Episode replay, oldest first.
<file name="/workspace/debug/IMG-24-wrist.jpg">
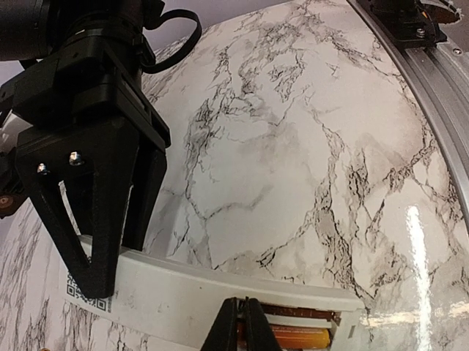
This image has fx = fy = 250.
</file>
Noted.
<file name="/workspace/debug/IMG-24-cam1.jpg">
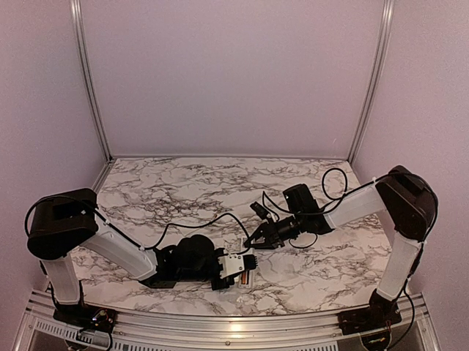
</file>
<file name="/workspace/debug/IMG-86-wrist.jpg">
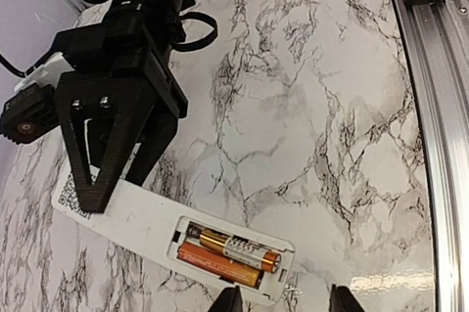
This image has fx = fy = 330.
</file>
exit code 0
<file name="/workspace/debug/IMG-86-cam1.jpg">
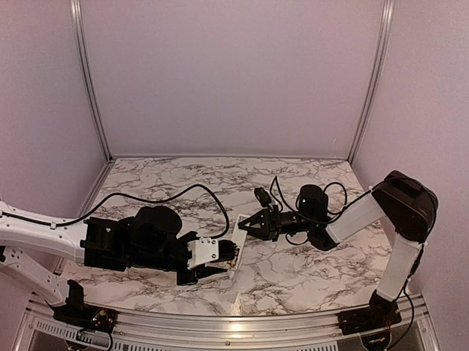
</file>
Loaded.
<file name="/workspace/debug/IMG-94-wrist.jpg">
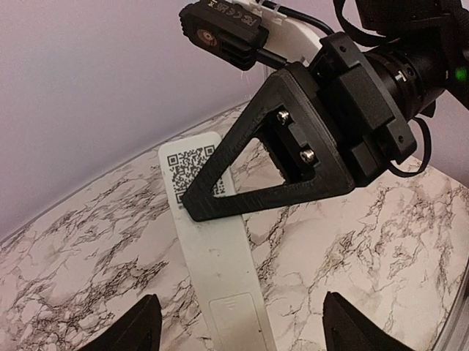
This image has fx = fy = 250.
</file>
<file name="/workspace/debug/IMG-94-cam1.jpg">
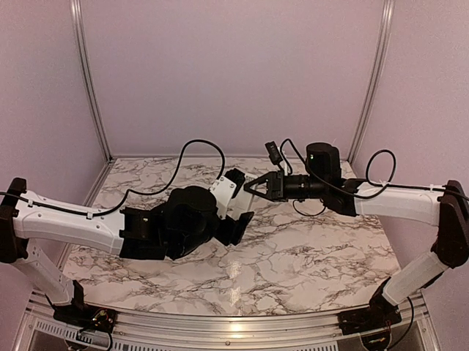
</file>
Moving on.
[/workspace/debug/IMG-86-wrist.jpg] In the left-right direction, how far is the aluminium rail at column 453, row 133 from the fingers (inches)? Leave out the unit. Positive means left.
-6

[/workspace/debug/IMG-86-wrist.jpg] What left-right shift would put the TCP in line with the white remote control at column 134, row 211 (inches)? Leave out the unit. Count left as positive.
3

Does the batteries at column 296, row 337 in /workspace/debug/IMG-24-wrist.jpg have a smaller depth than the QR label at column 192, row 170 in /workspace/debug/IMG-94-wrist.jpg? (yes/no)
Yes

